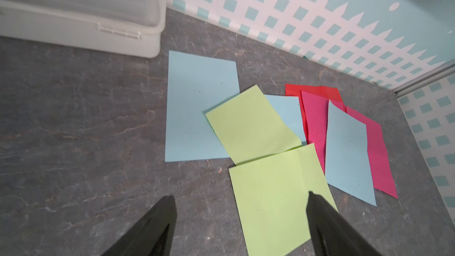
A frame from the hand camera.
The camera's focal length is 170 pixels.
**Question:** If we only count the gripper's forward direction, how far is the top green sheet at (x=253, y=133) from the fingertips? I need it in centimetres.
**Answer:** 22.1cm

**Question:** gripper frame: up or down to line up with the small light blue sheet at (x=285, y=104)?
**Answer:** down

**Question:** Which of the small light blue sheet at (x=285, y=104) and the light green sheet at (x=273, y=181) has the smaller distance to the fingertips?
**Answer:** the light green sheet

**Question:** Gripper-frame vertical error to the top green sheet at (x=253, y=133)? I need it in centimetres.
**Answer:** down by 10.0cm

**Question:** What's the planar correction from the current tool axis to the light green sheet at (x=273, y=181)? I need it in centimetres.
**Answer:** right by 6.6cm / down by 16.1cm

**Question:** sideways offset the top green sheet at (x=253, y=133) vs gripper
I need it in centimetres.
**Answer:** right by 3.1cm

